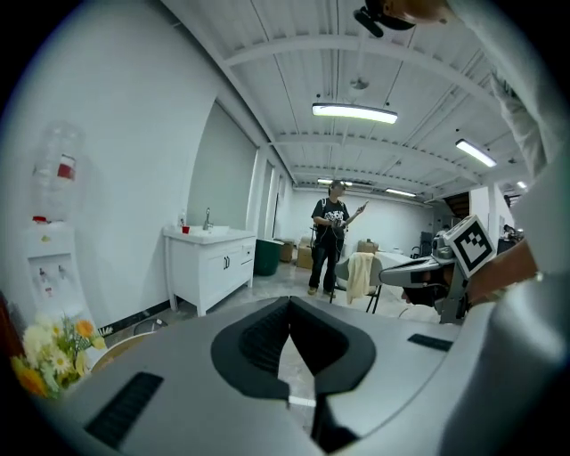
3D distance between the point at [244, 127] and the point at [207, 115] (centimeters)	99
foreground pick, the point at [293, 156] vs the point at [211, 221]	point at [211, 221]
the point at [233, 243] distance to camera (centimeters)	132
more distant: the point at [239, 259] or the point at [270, 178]	point at [270, 178]
the point at [207, 115] camera distance (centimeters)	112
